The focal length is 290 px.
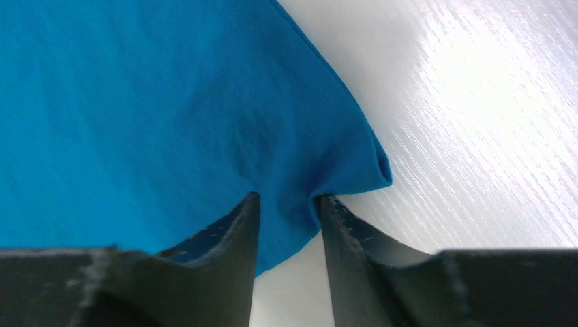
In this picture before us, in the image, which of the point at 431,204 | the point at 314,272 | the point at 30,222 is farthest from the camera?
the point at 30,222

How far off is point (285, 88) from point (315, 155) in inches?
1.41

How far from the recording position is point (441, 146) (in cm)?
12.8

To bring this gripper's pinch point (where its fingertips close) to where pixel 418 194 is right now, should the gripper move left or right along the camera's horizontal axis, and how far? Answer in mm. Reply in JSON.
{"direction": "right", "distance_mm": 61}

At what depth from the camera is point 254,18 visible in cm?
13.4

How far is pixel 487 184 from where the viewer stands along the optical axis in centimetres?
12.7

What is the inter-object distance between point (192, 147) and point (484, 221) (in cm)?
15.4

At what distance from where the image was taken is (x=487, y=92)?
0.381ft

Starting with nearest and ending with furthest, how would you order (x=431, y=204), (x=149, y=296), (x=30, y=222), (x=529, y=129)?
(x=149, y=296)
(x=529, y=129)
(x=431, y=204)
(x=30, y=222)

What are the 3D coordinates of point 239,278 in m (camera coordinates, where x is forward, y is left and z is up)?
(0.088, 0.016, -0.034)

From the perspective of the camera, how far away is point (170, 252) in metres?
0.076

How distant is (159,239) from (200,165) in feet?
0.232

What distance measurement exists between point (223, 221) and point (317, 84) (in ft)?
0.241

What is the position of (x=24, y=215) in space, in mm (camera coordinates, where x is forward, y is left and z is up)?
(241, 222, -42)

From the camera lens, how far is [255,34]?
13.6 cm

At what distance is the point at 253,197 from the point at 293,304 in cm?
9.0

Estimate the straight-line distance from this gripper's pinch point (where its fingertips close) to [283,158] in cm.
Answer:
2.1

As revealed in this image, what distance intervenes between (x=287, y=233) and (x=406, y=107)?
0.091m

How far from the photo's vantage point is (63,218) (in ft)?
0.744

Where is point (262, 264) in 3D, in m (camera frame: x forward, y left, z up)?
(0.179, 0.018, -0.061)

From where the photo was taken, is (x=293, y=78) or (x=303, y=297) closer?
(x=293, y=78)

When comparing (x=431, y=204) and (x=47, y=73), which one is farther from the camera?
(x=47, y=73)

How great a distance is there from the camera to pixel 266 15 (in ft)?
0.432

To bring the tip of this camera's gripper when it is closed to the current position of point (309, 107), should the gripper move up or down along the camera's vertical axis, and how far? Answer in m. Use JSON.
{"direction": "up", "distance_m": 0.044}

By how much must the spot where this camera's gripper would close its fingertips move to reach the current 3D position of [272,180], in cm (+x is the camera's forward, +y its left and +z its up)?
(0.9, 0.9, 0.9)

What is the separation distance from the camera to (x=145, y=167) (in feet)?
0.606

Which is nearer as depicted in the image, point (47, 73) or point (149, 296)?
point (149, 296)
